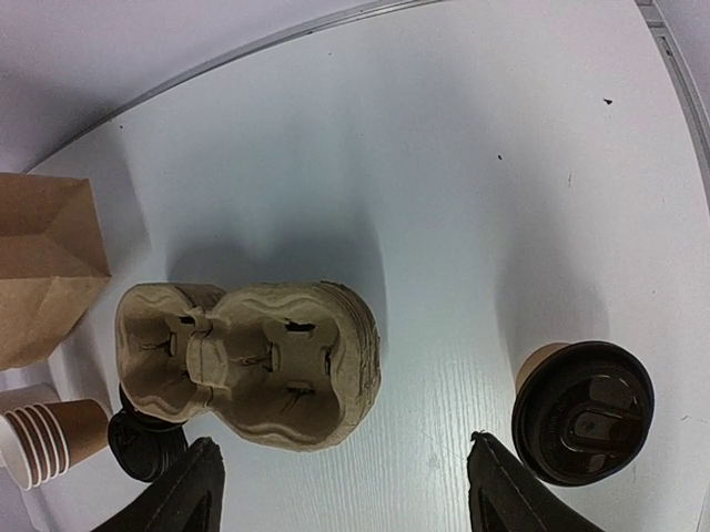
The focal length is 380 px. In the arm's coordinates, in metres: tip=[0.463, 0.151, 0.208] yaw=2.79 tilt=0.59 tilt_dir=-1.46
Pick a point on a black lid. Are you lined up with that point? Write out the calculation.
Black lid: at (582, 412)
Going straight down, the gripper lands at: (421, 346)
Offset right in the picture ~ 0.099 m
Offset up in the picture ~ -0.023 m
Picture right, in the arm's axes = (cos(yaw), sin(yaw)) = (cos(2.79), sin(2.79)) = (-0.939, 0.344)
Picture up, in the arm's axes = (-sin(yaw), cos(yaw)) = (-0.344, -0.939)
Move = offset right * picture right + offset up * picture up = 0.099 * (-0.939, 0.344) + (-0.023) * (-0.344, -0.939) = (-0.085, 0.056) m
Goal = tip + move = (0.463, 0.151) + (-0.085, 0.056) = (0.378, 0.207) m
Distance to move = sqrt((-0.085)**2 + 0.056**2) = 0.102 m
Lined up (within 0.02 m)? 0.102 >= 0.02, so no
